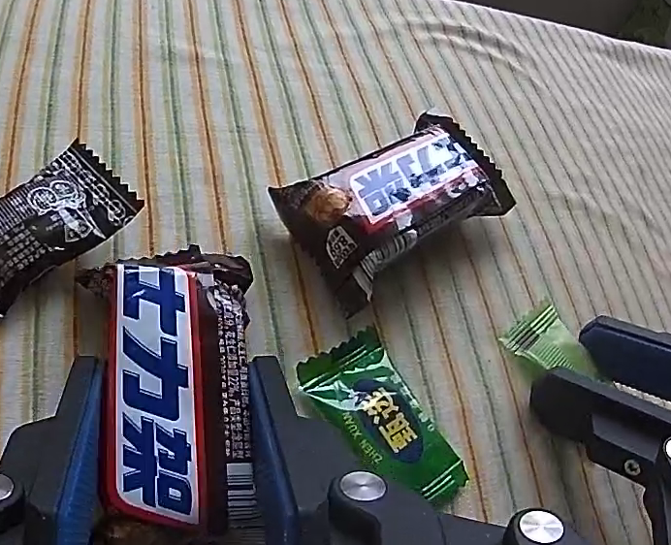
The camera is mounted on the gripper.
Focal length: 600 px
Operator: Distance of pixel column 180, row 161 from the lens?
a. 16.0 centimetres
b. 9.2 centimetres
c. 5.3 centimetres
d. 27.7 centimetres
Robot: a
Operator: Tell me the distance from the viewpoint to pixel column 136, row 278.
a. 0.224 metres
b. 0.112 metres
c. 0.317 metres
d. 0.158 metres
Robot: b
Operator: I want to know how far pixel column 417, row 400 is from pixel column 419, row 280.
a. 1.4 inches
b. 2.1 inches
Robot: a
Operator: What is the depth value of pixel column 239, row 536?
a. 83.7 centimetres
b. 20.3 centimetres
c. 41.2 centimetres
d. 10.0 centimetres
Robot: d
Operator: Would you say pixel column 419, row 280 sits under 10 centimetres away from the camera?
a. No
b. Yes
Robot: a
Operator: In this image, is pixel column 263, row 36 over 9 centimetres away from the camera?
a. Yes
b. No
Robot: a
